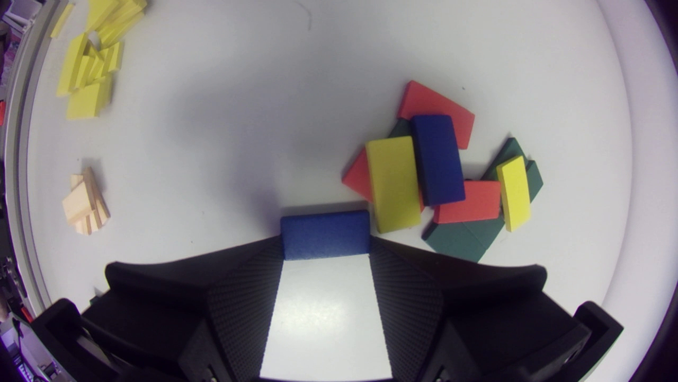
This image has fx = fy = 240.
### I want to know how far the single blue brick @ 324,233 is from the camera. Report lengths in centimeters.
The distance between the lens and the single blue brick @ 324,233 is 13.6 centimeters.

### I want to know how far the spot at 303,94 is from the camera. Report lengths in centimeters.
The distance between the lens and the spot at 303,94 is 11.1 centimeters.

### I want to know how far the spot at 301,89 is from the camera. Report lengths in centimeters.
The distance between the lens and the spot at 301,89 is 11.1 centimeters.

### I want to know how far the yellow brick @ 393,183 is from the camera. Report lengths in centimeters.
The distance between the lens and the yellow brick @ 393,183 is 10.5 centimeters.

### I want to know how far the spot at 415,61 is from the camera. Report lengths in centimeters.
The distance between the lens and the spot at 415,61 is 11.4 centimeters.

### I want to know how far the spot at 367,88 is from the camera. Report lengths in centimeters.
The distance between the lens and the spot at 367,88 is 11.3 centimeters.

